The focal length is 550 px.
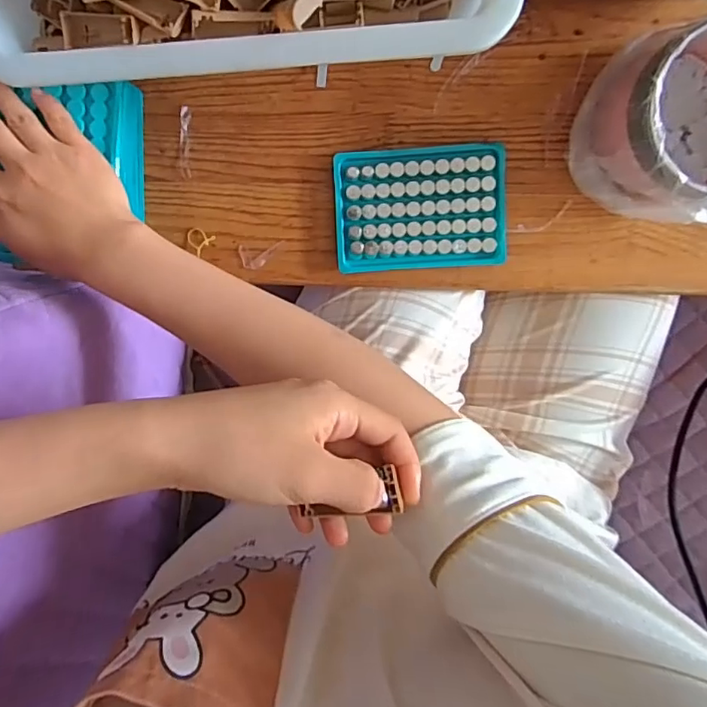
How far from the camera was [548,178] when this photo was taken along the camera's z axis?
0.447 m

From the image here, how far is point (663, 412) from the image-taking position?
0.597m

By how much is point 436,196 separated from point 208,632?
0.331 metres

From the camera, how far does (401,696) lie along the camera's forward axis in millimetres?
264

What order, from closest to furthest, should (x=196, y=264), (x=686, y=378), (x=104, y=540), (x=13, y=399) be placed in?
(x=13, y=399), (x=196, y=264), (x=104, y=540), (x=686, y=378)

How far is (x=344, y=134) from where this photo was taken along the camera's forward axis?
0.423 m

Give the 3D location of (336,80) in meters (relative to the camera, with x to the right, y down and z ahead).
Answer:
(-0.017, -0.219, 0.411)

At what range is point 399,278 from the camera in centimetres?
45.3

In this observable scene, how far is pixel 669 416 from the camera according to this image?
0.594 meters

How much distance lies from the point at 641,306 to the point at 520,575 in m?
0.327

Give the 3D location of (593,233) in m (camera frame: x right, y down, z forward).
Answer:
(0.185, -0.102, 0.461)

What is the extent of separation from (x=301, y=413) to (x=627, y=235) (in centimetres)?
35.0

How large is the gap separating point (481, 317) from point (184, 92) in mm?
324

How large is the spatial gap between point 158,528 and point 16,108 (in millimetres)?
377

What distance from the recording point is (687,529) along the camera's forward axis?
621 millimetres

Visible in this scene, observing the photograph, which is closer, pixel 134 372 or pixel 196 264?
pixel 196 264

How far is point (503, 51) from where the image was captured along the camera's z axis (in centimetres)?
41.8

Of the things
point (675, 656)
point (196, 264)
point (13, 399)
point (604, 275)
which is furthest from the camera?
point (604, 275)

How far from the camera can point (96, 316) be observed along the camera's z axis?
359mm

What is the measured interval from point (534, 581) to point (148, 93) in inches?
16.11

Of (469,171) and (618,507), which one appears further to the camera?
(618,507)

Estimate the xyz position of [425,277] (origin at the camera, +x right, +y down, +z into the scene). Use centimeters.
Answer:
(5.3, -6.7, 45.5)

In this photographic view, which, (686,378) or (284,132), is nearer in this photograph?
(284,132)
